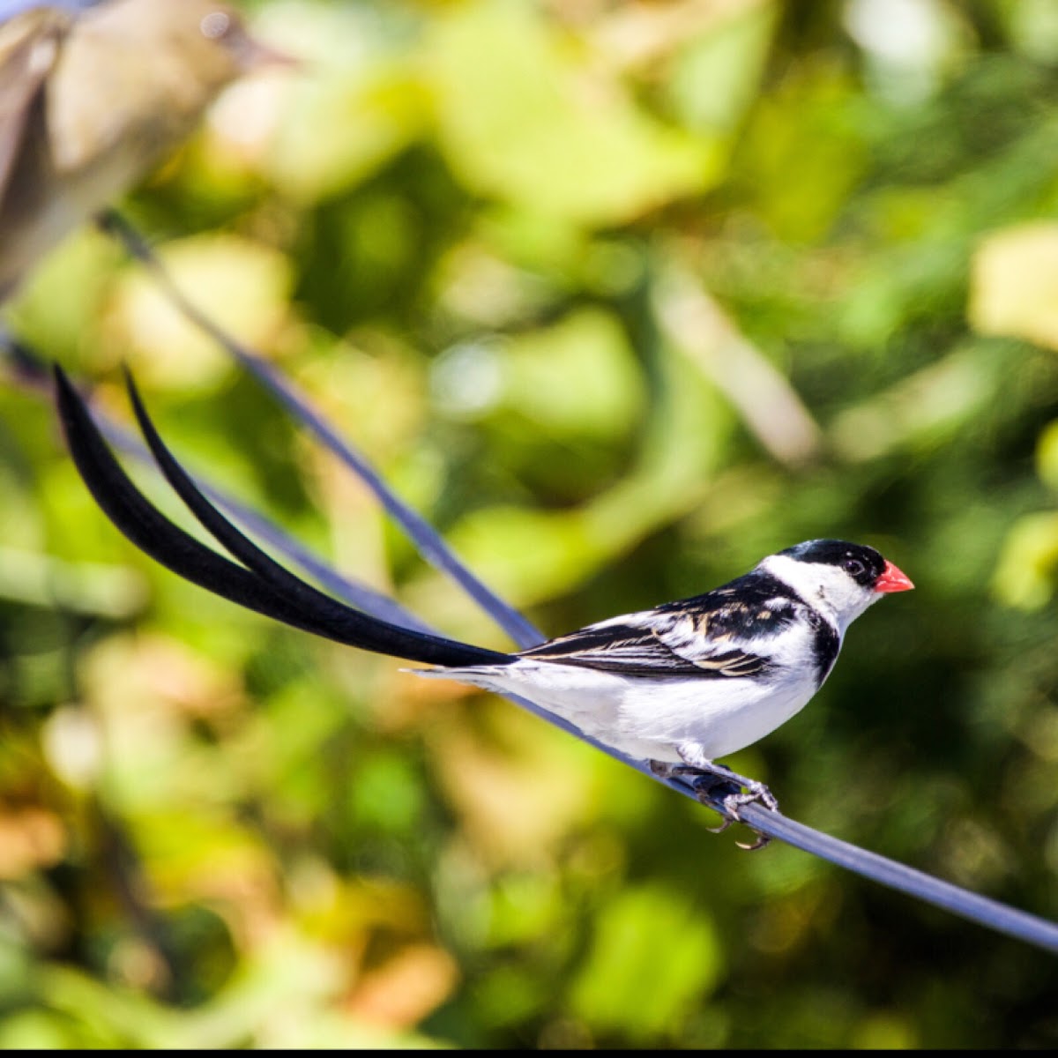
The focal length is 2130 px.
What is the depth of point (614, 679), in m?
0.497
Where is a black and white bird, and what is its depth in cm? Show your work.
Position in the image: (583, 673)
Edges: (81, 476), (818, 686)
Size in pixels = √((818 - 81)² + (686 - 476)²) = 766 px
Actual size ≈ 17.5 cm
Depth = focal length × actual size / size in pixels = 2130 × 17.5 / 766 = 48.7 cm
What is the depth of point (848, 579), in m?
0.482
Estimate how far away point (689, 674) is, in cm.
50.0
